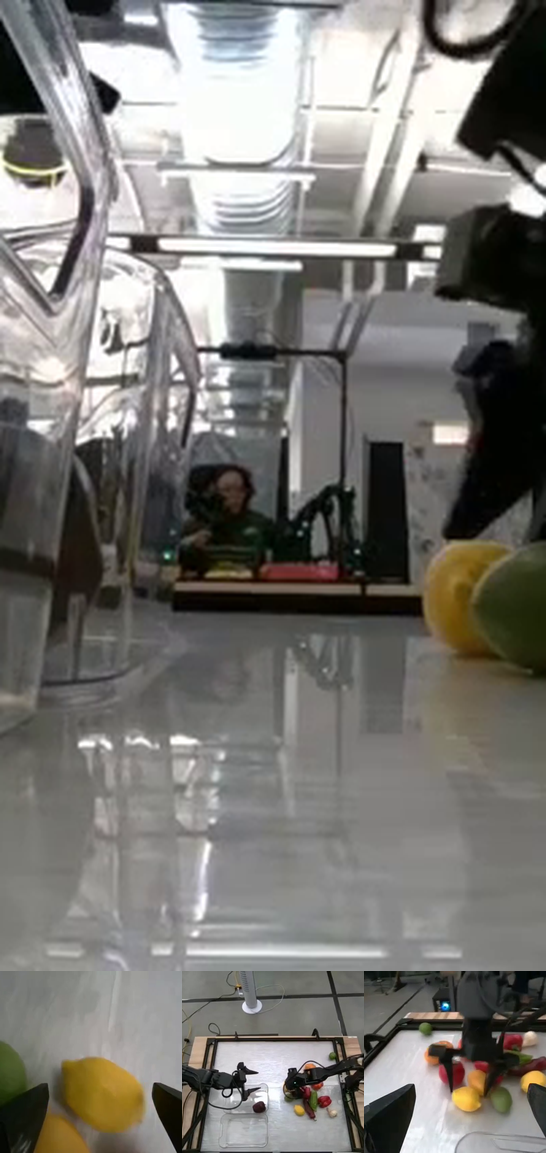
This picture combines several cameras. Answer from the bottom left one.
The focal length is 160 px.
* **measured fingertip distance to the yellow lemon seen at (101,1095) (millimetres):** 4
